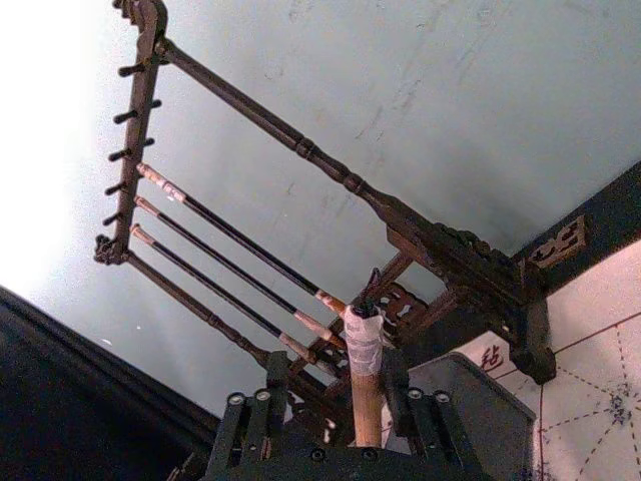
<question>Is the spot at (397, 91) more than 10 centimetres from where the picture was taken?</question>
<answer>Yes.</answer>
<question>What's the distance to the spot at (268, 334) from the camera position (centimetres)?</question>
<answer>The depth is 64.1 centimetres.</answer>
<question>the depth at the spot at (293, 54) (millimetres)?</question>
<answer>347 millimetres or so.</answer>
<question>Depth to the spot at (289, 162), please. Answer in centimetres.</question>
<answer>Maybe 42.2 centimetres.</answer>
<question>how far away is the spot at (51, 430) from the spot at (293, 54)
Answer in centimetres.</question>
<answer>95.8 centimetres</answer>
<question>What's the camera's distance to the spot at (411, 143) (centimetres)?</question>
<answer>35.4 centimetres or so.</answer>
